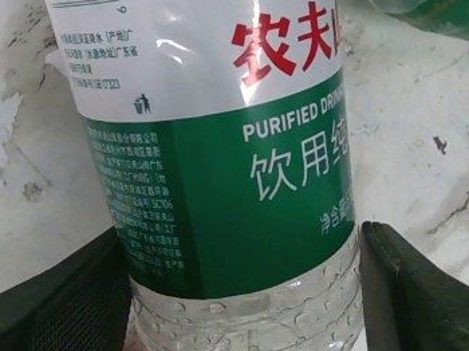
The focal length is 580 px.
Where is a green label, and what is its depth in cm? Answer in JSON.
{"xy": [225, 182], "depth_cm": 10.8}
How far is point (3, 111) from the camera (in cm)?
15.6
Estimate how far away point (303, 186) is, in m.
0.116
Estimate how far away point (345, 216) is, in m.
0.129
